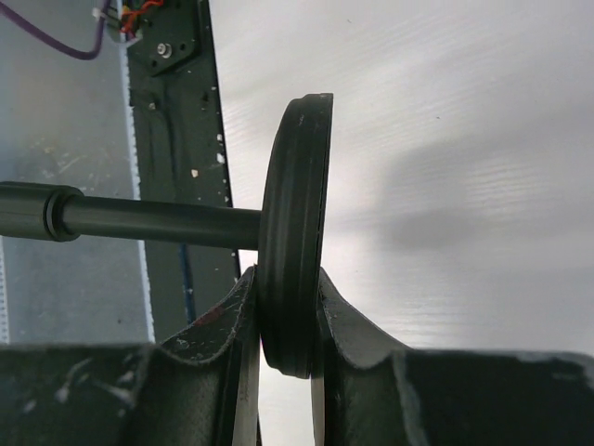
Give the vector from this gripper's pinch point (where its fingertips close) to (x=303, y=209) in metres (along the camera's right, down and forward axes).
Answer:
(0.005, -0.025, -0.049)

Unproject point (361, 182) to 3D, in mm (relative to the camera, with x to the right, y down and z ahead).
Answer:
(44, -30, 248)

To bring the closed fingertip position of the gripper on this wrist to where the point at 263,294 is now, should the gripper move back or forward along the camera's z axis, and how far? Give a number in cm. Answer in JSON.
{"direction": "back", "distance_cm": 4.6}

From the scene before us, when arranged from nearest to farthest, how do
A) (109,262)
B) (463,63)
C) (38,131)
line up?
(463,63)
(109,262)
(38,131)

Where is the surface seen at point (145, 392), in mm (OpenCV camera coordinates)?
(-13, 15, 32)

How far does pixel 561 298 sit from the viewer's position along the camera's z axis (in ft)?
0.621

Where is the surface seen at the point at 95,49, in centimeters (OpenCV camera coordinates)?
(-23.1, -20.2, 41.2)

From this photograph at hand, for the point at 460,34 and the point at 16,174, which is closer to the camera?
the point at 460,34

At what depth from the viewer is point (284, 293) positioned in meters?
0.100

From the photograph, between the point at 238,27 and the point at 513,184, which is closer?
the point at 513,184

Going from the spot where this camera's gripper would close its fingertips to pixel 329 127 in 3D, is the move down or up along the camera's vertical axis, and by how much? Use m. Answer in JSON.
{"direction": "up", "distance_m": 0.050}

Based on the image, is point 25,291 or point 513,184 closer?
point 513,184

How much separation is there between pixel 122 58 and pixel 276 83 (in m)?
0.208

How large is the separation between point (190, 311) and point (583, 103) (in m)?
0.320

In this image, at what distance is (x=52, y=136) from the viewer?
464 millimetres

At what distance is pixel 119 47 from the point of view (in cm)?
38.6

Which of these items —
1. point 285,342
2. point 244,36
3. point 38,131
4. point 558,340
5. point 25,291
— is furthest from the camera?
point 25,291

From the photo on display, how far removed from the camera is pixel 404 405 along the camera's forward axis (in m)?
0.031

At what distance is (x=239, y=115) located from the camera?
30.4 centimetres

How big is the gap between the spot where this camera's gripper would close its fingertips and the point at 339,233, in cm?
11.5

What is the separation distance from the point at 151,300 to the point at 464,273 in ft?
0.950

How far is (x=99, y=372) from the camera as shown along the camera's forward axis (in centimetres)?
3.3

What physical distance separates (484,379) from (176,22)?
380mm

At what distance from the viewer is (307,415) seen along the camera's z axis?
0.057 metres

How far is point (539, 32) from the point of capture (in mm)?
191

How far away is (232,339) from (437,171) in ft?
0.604
